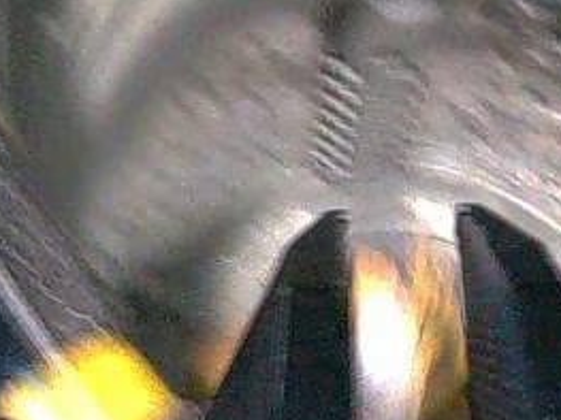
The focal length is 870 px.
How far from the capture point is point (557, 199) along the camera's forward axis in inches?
19.47

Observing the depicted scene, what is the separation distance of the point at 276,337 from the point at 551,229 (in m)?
0.439

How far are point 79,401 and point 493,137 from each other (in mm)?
407

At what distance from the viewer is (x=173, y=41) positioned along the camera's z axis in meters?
0.387

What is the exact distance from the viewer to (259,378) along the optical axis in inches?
3.13

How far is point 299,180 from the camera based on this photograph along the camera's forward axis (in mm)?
518

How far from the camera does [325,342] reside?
0.084 meters

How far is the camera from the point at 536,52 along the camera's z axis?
47.5 cm

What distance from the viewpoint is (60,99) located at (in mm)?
355

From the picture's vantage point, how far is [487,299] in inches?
3.63

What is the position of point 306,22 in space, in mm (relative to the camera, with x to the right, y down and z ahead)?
(14, -100, 452)

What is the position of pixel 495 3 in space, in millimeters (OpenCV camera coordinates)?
(119, -114, 465)

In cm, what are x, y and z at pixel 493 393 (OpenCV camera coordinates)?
(2.1, 1.8, 8.5)

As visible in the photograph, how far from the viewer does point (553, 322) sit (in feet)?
0.272
